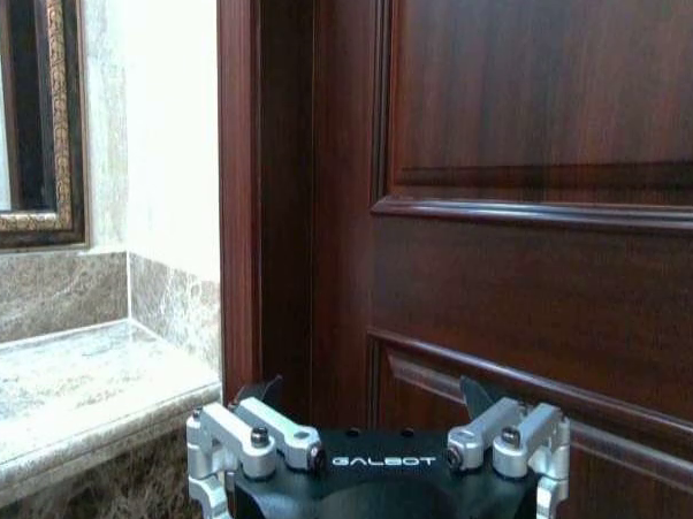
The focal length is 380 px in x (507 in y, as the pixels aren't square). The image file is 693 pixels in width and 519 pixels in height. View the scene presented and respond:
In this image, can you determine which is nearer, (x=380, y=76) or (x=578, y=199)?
(x=578, y=199)

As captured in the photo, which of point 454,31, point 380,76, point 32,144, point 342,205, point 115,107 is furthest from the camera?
point 115,107

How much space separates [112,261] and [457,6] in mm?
730

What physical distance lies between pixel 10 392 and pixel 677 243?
2.531 ft

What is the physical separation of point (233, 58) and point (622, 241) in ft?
1.54

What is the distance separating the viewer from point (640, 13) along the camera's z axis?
0.32 metres

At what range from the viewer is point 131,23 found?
0.79 meters

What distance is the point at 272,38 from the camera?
1.640 ft

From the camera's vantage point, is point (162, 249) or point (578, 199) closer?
point (578, 199)

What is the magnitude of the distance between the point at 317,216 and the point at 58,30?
0.54m

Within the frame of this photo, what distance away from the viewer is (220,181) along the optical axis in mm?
523

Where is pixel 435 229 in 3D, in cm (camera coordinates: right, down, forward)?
(10.7, -2.7, 45.1)

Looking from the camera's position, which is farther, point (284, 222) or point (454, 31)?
point (284, 222)

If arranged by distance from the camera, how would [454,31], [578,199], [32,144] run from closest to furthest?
[578,199] < [454,31] < [32,144]

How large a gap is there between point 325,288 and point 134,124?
1.727ft

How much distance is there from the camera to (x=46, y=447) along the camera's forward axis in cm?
41.1

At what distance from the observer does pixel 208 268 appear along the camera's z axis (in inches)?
23.05

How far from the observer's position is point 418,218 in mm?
465

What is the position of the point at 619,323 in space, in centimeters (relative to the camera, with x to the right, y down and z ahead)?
(24.9, 4.4, 33.6)

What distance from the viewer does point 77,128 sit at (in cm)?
70.3

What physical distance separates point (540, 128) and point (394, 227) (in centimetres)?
18.9

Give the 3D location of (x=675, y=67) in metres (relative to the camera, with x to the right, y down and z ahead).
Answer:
(0.270, -0.118, 0.304)

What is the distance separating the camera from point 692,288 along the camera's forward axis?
303mm
